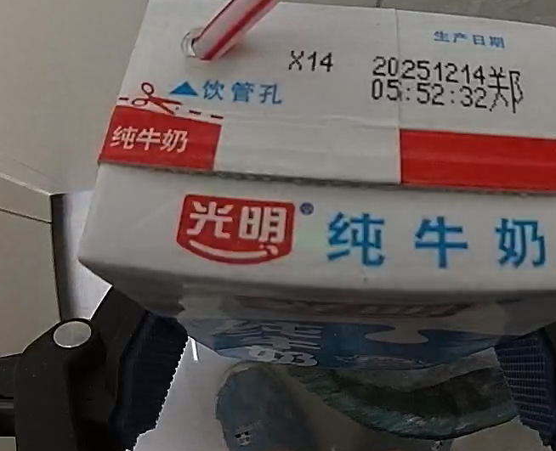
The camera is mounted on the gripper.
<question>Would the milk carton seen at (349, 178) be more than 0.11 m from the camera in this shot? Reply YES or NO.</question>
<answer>NO</answer>
